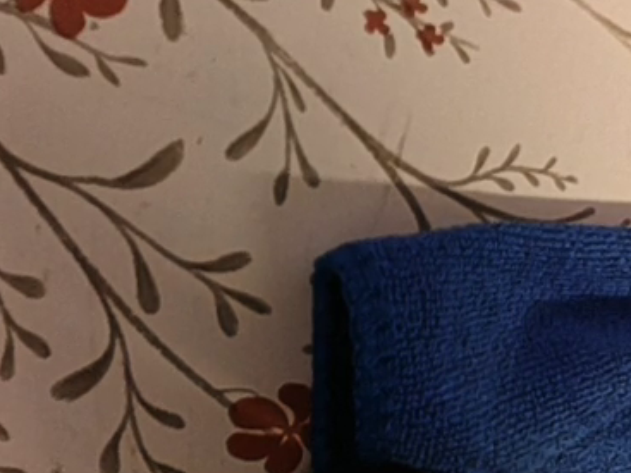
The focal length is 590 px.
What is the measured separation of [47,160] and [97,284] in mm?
19

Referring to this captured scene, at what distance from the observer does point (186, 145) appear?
79 millimetres

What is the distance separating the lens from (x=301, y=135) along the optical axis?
8.3 cm

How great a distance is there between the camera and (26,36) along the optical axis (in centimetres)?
7.1

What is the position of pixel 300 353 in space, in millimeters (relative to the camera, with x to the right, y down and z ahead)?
(-3, 18, 91)

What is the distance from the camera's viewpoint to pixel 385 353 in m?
0.08

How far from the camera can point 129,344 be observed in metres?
0.08

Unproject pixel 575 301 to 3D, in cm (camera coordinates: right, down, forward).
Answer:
(4.5, 1.2, 9.4)

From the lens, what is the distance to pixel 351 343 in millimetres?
84

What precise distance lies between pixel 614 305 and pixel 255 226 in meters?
0.07

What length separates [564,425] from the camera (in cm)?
9.5

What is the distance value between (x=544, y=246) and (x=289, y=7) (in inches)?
2.16

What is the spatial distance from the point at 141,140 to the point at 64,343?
0.107 feet

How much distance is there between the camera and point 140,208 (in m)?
0.08

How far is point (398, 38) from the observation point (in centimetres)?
8.2

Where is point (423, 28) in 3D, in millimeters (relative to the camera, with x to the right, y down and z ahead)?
(16, -31, 83)

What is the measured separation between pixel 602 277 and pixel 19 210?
95 millimetres

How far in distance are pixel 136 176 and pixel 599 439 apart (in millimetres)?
96
